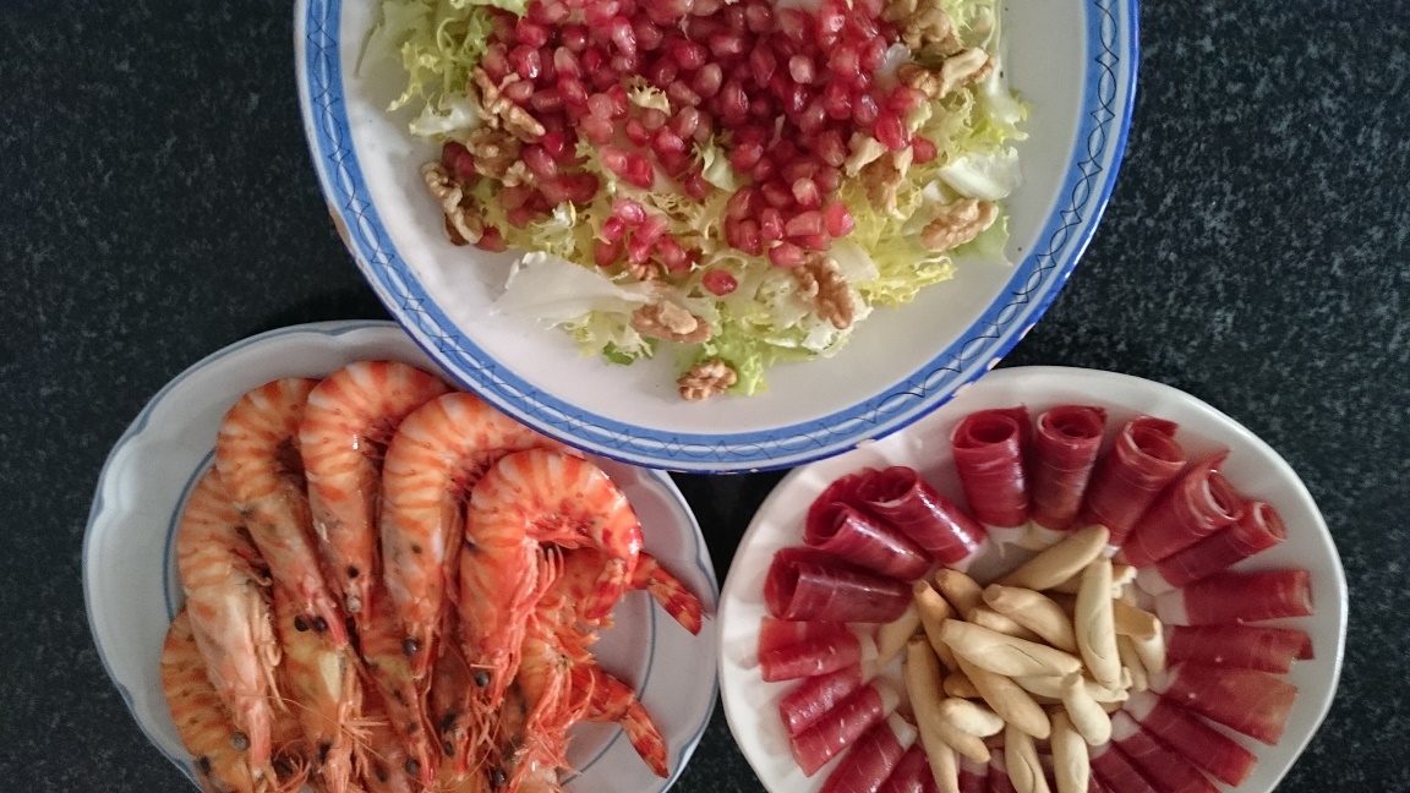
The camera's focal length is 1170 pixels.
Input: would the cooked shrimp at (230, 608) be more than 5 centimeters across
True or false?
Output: False.
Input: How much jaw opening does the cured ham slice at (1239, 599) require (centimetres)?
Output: 1.7
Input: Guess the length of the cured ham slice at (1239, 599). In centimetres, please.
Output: 5.5
